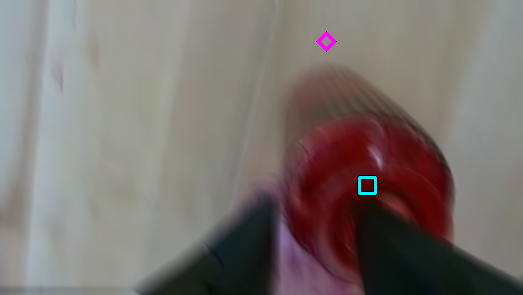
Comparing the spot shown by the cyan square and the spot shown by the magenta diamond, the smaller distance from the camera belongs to the spot shown by the cyan square.
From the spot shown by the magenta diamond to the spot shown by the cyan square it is 0.132 m.
